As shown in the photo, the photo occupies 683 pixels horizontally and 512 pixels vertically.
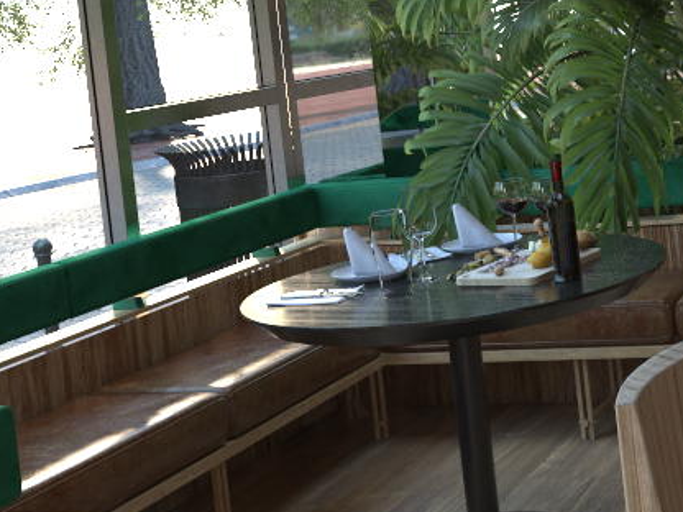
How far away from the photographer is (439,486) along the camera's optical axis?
15.2 feet

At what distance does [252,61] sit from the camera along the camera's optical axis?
18.5ft

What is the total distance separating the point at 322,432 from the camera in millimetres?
5445

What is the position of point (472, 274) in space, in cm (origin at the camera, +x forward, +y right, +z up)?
(373, 33, -5)

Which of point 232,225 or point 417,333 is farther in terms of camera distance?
point 232,225

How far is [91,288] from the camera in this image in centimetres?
453

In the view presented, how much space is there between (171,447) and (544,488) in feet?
3.68

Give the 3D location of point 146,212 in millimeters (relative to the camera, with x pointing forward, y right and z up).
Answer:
(5092, -631, 155)

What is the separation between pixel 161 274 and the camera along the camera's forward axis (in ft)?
15.8

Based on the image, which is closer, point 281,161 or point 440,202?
point 440,202

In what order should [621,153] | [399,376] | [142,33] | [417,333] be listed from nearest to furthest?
[417,333] < [621,153] < [142,33] < [399,376]

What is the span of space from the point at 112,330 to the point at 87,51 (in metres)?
0.90

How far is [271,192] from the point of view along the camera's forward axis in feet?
18.9

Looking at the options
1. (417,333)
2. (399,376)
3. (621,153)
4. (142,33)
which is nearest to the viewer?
(417,333)

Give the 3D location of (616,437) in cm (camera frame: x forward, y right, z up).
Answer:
(480, 89, -59)

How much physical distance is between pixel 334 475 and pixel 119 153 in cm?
124

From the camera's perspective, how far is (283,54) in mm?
5714

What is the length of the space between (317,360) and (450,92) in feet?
3.81

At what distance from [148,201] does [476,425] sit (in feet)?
5.50

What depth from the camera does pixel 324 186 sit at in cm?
560

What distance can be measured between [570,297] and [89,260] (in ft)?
5.54

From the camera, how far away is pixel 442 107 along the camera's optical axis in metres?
6.05

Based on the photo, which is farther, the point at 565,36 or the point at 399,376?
the point at 399,376
